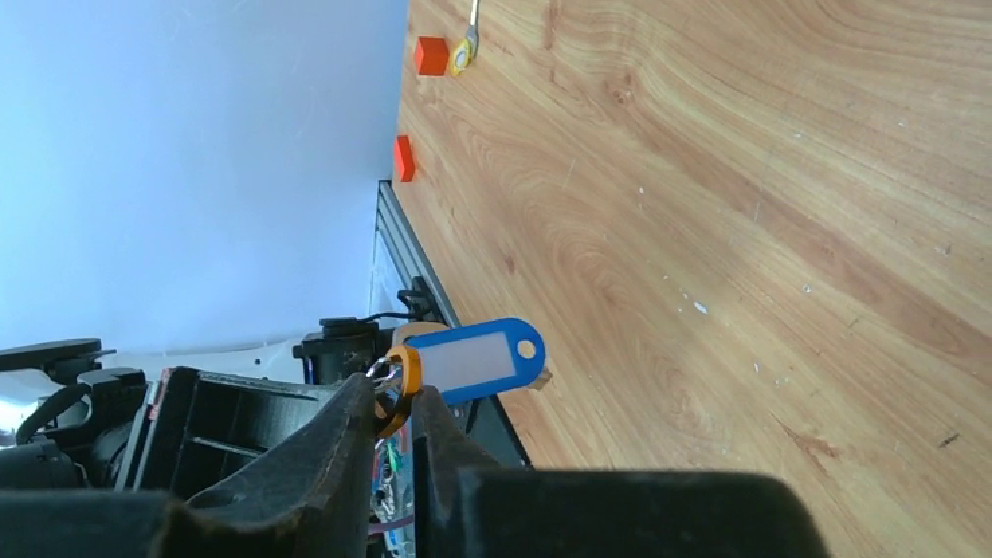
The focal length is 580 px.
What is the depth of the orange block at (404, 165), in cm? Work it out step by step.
Actual size ≈ 5.8 cm
Opposite edges: (401, 135), (407, 182)
Size in the image = √((407 − 401)² + (182 − 135)²) = 47 px
Distance from the camera = focal length × actual size / size in the image = 580 × 5.8 / 47 = 71.6 cm
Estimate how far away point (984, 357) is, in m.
0.163
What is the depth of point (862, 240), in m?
0.192
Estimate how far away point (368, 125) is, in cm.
75.8
